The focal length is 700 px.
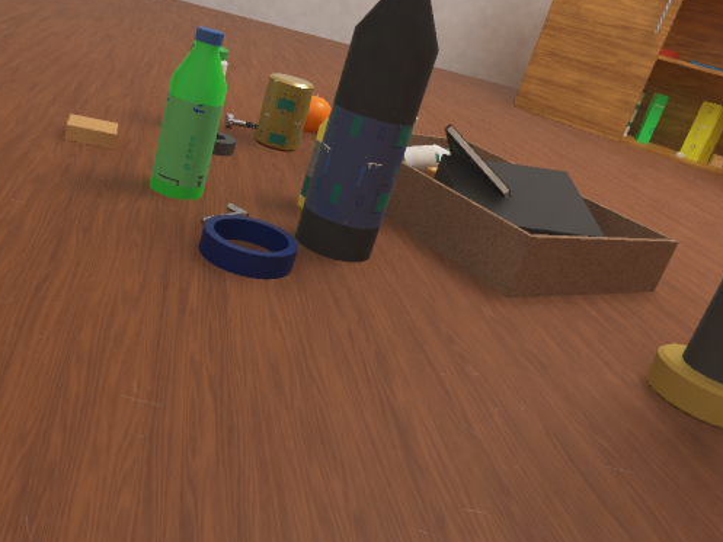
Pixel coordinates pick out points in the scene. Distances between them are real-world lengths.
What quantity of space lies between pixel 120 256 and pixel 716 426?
1.783ft

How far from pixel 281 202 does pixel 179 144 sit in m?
0.166

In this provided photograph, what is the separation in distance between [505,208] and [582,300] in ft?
0.480

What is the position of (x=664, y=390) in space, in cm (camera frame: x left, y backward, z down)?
(-27.2, -67.6, 10.7)

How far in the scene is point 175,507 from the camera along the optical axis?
365mm

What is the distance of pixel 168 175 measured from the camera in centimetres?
76.0

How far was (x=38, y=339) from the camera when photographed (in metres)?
0.455

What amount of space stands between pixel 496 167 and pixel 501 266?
0.238m

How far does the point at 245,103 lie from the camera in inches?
53.58

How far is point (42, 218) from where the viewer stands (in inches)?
24.44

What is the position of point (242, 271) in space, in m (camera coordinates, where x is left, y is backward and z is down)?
(0.110, -0.640, 0.000)

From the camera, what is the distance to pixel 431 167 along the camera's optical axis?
108.9 cm

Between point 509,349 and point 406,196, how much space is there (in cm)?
30.5

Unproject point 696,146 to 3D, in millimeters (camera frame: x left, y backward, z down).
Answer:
(-1164, -2575, -442)

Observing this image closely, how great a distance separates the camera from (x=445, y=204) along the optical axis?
867 millimetres

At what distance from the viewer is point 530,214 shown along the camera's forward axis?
3.024 ft

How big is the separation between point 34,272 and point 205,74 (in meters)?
0.303

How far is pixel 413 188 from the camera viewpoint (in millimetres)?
909
